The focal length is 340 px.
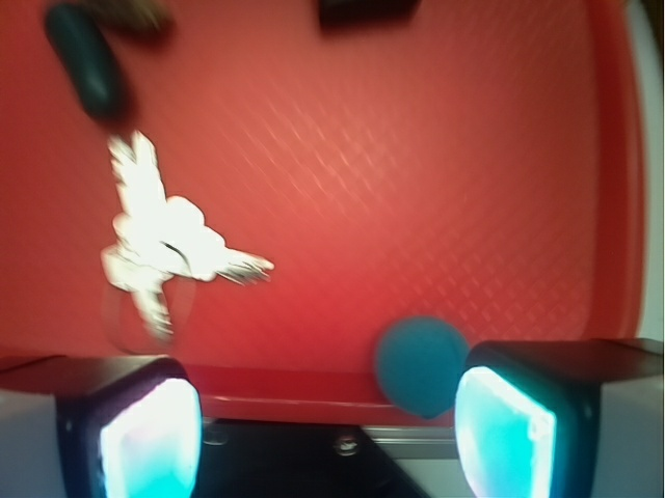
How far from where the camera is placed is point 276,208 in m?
0.170

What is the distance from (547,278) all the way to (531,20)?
0.424ft

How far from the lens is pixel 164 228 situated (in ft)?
0.555

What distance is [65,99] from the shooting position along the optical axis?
0.171 m

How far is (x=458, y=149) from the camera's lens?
0.543ft

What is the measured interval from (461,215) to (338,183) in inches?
2.46

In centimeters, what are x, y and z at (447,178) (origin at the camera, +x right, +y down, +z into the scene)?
(6.4, -3.7, 16.6)

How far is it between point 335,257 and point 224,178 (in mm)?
67

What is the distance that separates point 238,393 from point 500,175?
0.164 meters

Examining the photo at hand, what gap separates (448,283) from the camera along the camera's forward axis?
0.549 feet

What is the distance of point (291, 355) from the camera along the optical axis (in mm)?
171

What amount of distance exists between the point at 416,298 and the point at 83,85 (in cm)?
18.9

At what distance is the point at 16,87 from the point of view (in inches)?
6.74

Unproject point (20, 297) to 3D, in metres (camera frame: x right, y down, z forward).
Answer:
(-0.160, 0.023, 0.173)

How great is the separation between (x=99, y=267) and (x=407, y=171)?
0.537ft

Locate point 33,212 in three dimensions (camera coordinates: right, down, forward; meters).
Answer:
(-0.151, -0.022, 0.173)

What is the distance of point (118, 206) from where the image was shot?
0.562 feet

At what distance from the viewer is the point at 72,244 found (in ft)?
0.565
